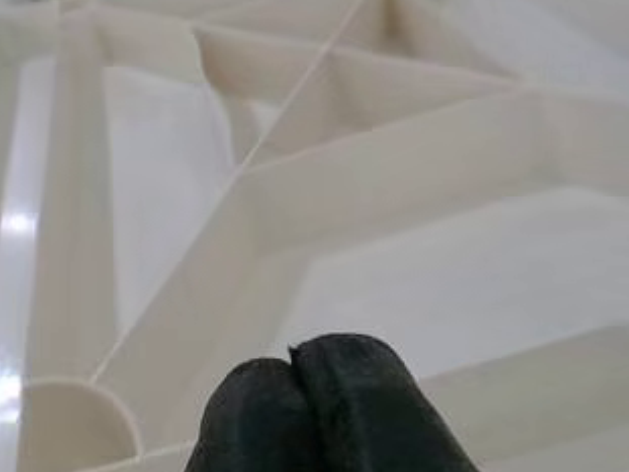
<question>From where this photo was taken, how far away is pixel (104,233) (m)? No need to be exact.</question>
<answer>0.27 m</answer>
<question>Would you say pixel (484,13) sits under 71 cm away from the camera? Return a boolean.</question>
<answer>True</answer>
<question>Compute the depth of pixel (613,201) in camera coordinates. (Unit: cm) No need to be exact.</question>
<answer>24 cm</answer>
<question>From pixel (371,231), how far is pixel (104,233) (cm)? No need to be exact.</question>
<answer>9 cm</answer>
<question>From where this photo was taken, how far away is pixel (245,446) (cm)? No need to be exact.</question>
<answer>7 cm</answer>
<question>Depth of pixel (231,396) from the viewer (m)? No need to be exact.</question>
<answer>0.08 m</answer>
